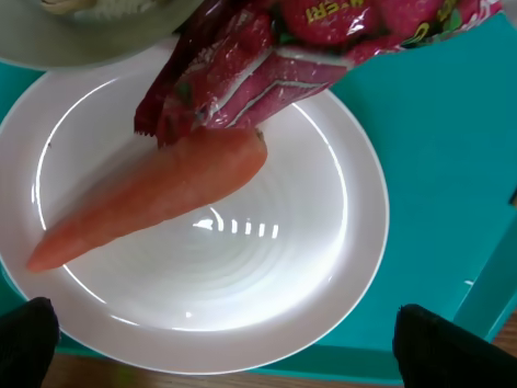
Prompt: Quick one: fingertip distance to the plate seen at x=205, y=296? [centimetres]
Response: approximately 11.6 centimetres

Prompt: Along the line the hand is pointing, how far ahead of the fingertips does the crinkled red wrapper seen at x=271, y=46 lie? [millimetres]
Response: approximately 35 millimetres

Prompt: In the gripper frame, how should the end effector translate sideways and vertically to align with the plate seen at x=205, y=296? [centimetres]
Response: left: 1.2 centimetres; down: 7.4 centimetres

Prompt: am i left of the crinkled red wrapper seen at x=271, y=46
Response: yes

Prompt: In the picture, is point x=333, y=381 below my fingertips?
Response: yes

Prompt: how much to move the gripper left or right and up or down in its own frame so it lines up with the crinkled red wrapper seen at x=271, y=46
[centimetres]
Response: right: 1.3 centimetres; up: 6.5 centimetres

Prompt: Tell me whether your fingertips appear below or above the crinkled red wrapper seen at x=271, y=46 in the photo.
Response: below

